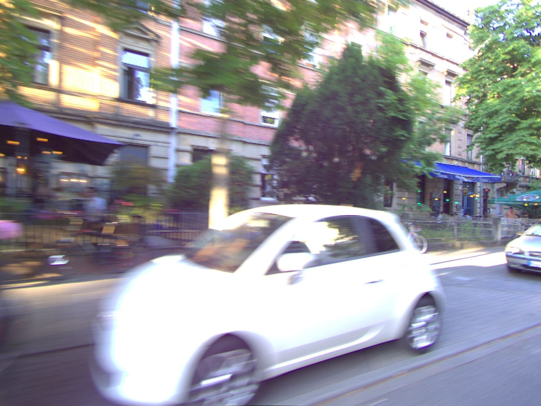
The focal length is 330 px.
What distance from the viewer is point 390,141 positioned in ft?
31.9

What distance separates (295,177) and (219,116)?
253 inches

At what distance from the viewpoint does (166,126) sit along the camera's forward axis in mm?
13873

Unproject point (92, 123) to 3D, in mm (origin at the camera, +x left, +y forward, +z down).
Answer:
(6834, 12680, -2909)

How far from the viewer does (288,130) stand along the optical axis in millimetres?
11003

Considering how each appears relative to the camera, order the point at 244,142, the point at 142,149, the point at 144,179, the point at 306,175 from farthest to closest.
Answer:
the point at 244,142, the point at 142,149, the point at 306,175, the point at 144,179

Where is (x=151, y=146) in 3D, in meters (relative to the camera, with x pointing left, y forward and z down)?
(4.91, 13.71, -2.24)

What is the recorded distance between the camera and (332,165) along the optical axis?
33.9ft

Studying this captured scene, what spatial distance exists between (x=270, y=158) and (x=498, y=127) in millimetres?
11784

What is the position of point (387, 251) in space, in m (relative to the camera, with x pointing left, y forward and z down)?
(-1.19, 3.39, 0.47)

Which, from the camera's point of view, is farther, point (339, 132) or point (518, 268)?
point (339, 132)

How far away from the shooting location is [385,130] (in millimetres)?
9282

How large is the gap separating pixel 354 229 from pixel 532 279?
665 centimetres

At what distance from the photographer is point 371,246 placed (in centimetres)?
333

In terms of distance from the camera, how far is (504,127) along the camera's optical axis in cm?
1662

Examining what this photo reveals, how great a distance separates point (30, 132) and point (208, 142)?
22.6 ft

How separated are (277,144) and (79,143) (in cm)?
610

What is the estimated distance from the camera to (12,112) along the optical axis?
7264 mm

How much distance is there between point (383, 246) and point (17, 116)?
7.87 m

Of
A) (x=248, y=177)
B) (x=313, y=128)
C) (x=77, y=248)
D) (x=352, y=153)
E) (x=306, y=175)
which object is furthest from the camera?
(x=306, y=175)

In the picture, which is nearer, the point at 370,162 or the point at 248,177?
the point at 248,177

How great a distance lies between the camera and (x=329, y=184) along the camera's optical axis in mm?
10782

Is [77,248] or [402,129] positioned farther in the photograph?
[402,129]
